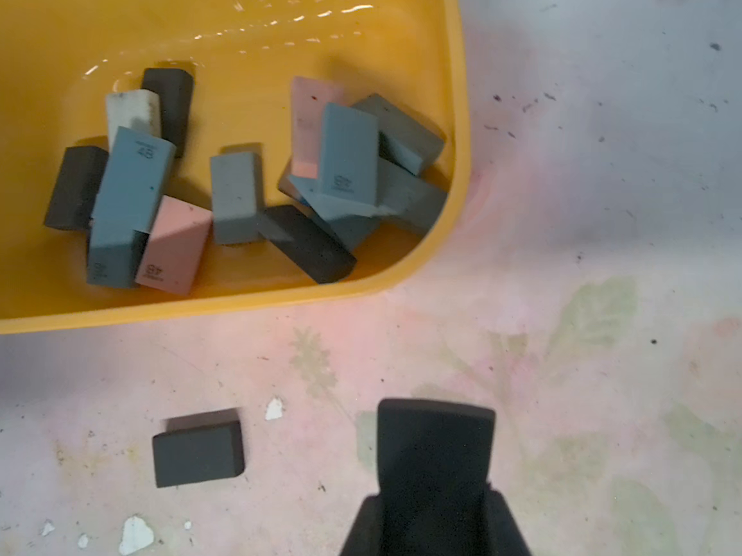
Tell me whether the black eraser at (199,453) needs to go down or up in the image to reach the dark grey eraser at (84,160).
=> up
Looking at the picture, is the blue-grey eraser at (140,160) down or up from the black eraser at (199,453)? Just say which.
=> up
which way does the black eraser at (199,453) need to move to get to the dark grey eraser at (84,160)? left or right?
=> left
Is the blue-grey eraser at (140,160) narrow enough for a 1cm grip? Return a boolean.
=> false
